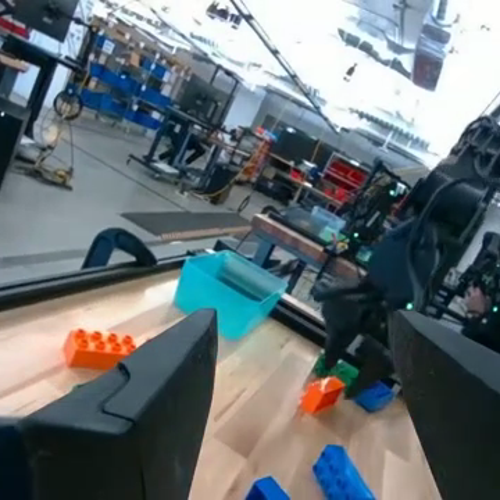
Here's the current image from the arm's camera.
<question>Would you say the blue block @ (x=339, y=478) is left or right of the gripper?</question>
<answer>Right.</answer>
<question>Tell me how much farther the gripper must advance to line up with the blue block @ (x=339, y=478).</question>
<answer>That'd be 21.4cm.</answer>
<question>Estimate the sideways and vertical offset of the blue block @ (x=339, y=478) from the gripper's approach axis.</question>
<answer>It's 4.9cm right and 27.3cm down in the gripper's frame.</answer>
